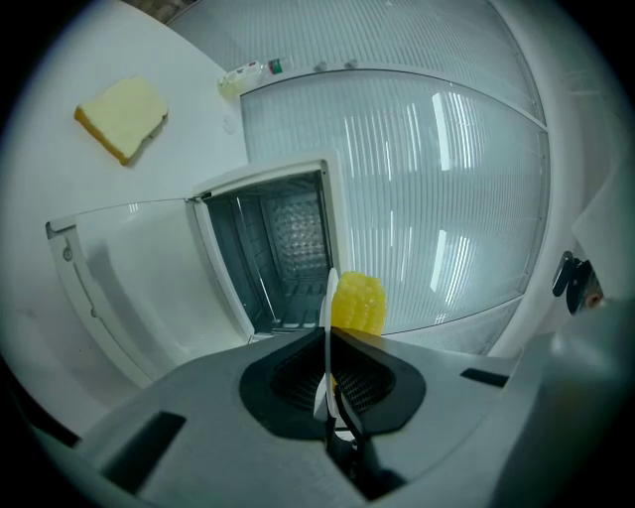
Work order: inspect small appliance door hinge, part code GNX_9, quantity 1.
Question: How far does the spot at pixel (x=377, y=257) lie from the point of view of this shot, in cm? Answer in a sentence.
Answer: The camera is separated from the spot at pixel (x=377, y=257) by 51.3 centimeters.

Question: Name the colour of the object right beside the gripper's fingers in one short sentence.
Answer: It is yellow.

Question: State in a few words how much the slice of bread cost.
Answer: Can't tell from the photo.

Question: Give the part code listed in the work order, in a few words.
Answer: GNX_9

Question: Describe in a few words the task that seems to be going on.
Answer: Moving a toy-like corn piece near an open oven-like box.

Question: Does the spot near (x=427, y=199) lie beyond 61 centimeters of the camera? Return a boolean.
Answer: False

